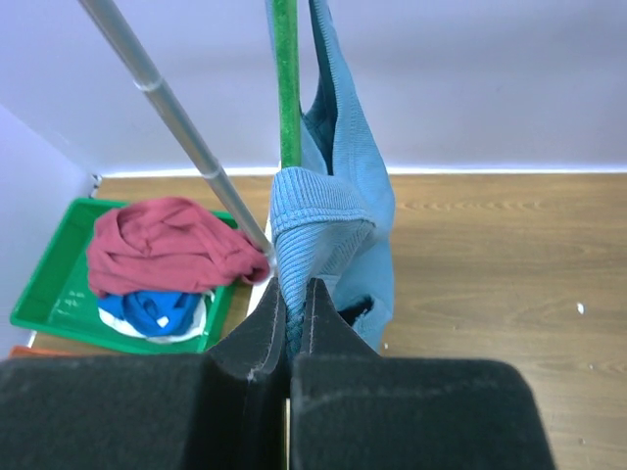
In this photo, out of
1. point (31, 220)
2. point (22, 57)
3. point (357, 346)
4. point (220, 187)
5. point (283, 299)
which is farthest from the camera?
point (31, 220)

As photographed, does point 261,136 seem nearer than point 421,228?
No

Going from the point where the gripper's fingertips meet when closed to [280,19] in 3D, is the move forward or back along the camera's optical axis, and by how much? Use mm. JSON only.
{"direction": "back", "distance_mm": 31}

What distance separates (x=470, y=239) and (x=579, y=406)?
0.838 feet

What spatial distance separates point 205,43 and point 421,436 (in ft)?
1.868

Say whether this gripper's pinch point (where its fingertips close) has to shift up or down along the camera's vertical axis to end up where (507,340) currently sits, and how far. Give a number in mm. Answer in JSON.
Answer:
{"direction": "down", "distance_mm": 121}

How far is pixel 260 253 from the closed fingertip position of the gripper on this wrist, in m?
0.441

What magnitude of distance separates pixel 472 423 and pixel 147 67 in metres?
0.336

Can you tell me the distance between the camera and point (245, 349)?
0.082 metres

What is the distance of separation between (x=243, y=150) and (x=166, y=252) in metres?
0.230

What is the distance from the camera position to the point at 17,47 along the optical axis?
1.814 feet

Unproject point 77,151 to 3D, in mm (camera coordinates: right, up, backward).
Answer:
(-486, 175, -777)

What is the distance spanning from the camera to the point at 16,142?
0.697 m

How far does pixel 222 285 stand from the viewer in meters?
0.576

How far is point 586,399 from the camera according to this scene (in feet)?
1.548

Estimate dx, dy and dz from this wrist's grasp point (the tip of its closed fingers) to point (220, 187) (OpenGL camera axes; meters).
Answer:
(-0.102, 0.076, -0.288)

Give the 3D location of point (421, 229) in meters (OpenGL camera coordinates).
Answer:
(0.169, 0.012, -0.617)

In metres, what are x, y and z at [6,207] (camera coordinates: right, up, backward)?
(-0.558, 0.054, -0.684)

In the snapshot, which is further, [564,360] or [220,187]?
[564,360]

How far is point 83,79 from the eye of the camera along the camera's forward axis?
23.32 inches

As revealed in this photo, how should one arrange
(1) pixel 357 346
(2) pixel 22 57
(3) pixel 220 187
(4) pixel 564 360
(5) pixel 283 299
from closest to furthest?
(1) pixel 357 346, (5) pixel 283 299, (3) pixel 220 187, (4) pixel 564 360, (2) pixel 22 57

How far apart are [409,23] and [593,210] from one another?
1.295 ft

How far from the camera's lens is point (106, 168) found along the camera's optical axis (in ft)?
2.695

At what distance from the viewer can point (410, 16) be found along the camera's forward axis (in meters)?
0.428

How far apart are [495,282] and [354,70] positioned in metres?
0.359

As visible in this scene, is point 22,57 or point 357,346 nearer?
point 357,346

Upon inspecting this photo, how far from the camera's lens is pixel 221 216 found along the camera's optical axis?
0.633 metres
